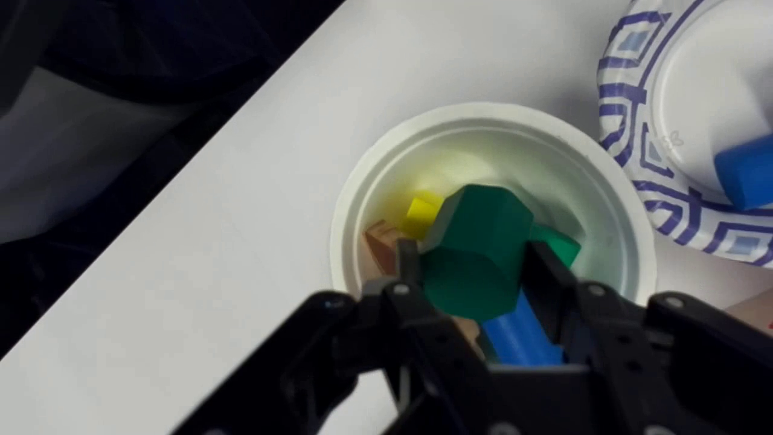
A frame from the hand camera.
[request] If every pixel's y were replaced by height minus y, which side would the white bowl at (x=503, y=145) land on, right or left?
[reply] right
[request] Would swinging the camera right bring the white bowl at (x=503, y=145) closer to the middle of the image?
[reply] yes
